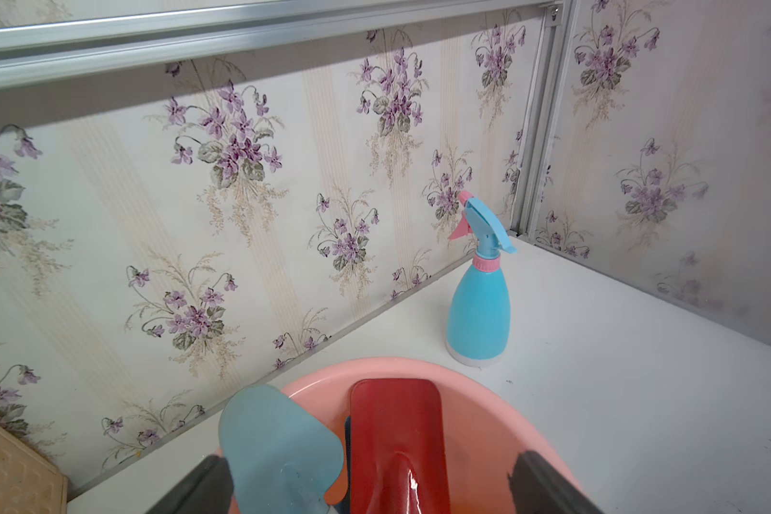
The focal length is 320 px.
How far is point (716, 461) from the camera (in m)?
0.329
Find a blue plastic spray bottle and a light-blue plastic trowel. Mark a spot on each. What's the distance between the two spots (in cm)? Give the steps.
Blue plastic spray bottle: pixel (479, 313), depth ≈ 40.3 cm
Light-blue plastic trowel: pixel (284, 453), depth ≈ 21.0 cm
Offset in the image plane ≈ 20.3 cm
Depth offset = 40.3 − 21.0 = 19.3 cm
Distance = √(offset in the image plane² + depth offset²) = √(20.3² + 19.3²) = 28.0 cm
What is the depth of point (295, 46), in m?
0.355
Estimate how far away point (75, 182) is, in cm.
29.0
